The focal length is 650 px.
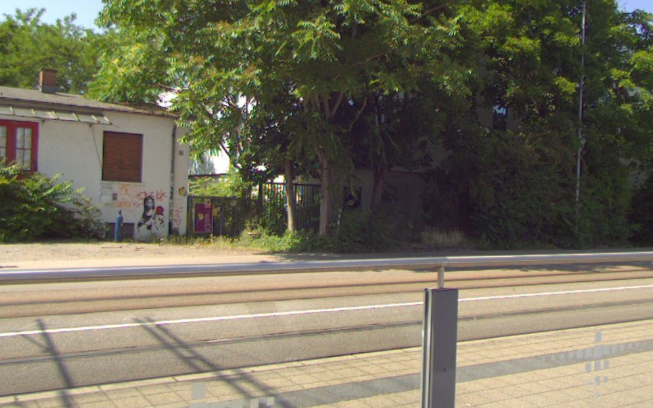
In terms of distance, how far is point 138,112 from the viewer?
2204 cm

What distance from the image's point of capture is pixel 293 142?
58.5ft

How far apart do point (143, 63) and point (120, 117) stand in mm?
2608

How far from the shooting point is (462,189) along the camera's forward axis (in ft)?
77.2

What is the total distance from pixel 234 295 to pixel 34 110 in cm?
1396

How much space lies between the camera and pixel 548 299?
9704mm

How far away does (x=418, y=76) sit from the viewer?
1904cm

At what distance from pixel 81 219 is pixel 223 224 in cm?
839

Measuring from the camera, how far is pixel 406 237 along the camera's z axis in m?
21.5

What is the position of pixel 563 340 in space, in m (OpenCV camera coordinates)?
(2.12, 1.18, 5.90)

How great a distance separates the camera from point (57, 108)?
806 inches

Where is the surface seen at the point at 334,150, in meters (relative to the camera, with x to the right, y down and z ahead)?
(0.20, -1.46, 18.40)

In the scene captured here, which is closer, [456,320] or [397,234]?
[456,320]

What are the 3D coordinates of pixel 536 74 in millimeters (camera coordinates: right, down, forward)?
(7866, -4682, 24828)

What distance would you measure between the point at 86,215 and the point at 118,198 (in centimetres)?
117

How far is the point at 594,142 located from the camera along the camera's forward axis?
84.8 ft

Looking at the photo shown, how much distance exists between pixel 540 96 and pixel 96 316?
74.7ft

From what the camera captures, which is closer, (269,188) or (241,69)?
(241,69)

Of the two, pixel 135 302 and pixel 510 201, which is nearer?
pixel 135 302

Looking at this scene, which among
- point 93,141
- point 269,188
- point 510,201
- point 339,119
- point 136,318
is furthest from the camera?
point 269,188

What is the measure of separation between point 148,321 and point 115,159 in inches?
617

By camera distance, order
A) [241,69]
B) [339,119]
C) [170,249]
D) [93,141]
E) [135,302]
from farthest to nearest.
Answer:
[93,141] → [339,119] → [170,249] → [241,69] → [135,302]

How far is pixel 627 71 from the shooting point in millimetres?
25684
